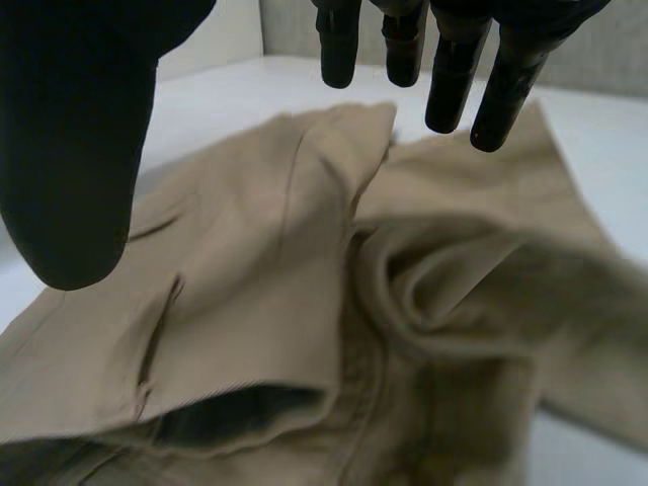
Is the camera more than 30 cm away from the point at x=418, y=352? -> nope
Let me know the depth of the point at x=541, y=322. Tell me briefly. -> Around 23 cm.
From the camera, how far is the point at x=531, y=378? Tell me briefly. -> Maybe 20 cm.
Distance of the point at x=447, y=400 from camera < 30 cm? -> yep
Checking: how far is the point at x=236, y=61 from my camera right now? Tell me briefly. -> Close to 87 cm.
